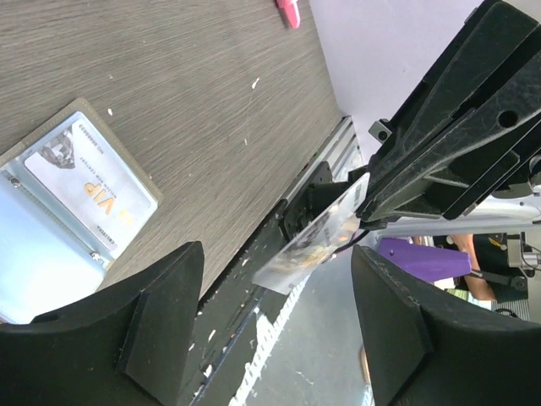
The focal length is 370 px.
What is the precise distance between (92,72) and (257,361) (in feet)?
1.13

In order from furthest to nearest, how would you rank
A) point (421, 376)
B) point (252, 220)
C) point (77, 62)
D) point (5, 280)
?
point (252, 220) → point (77, 62) → point (5, 280) → point (421, 376)

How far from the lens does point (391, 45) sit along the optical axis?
0.68 meters

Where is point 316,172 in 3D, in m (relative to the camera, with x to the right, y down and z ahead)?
(0.078, -0.050, 0.611)

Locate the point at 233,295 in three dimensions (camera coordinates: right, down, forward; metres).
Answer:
(-0.041, 0.103, 0.408)

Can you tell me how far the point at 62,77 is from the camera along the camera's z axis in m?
0.27

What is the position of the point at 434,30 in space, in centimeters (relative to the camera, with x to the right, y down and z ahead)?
(29.4, -30.9, 63.9)

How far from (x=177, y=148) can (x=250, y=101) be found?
155 mm

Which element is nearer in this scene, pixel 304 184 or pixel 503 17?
pixel 503 17

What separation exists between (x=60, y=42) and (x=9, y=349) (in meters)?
0.28

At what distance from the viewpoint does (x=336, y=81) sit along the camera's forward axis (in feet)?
2.51

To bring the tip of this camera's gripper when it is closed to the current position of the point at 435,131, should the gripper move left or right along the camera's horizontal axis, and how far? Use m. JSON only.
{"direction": "right", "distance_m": 0.074}

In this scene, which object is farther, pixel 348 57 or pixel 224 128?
pixel 348 57

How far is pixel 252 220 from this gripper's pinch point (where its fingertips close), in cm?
30.3

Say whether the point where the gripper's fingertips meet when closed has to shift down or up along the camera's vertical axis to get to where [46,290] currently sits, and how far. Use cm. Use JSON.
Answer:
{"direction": "down", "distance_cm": 3.6}

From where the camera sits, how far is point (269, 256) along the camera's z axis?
47.7 cm

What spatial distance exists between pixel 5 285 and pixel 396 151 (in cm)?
22.5

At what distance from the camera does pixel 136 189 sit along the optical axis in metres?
0.30

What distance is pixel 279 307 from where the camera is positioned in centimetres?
48.2

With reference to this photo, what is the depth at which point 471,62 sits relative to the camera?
0.558ft

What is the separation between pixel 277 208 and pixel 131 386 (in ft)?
1.41

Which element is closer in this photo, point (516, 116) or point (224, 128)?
point (516, 116)

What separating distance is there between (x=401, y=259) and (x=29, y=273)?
2.523 ft

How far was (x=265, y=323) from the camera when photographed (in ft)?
1.48

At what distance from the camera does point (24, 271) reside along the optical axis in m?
0.22

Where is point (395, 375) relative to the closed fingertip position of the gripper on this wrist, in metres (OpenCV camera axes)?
(0.031, 0.027, -0.055)

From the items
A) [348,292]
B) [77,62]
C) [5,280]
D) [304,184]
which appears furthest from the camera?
[348,292]
